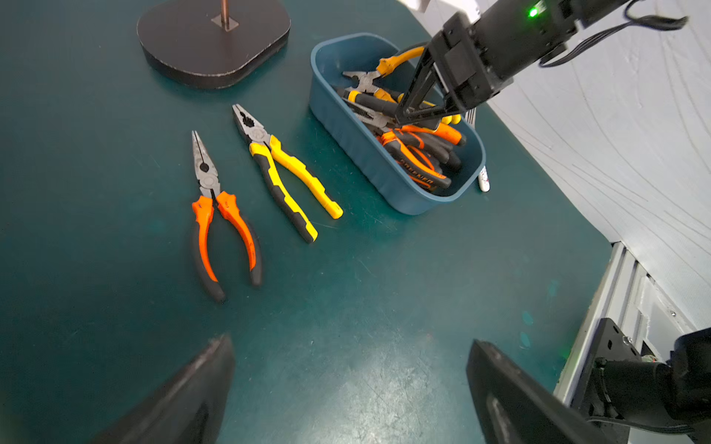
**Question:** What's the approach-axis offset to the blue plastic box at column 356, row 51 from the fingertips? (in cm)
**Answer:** 35.9 cm.

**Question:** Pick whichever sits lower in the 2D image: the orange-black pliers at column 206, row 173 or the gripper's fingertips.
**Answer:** The gripper's fingertips.

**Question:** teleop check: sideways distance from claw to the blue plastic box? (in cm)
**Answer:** Right 0.8 cm.

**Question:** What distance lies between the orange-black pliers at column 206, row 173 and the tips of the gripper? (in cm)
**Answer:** 22.3 cm.

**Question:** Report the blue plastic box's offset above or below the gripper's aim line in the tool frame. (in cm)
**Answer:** Up 12.3 cm.

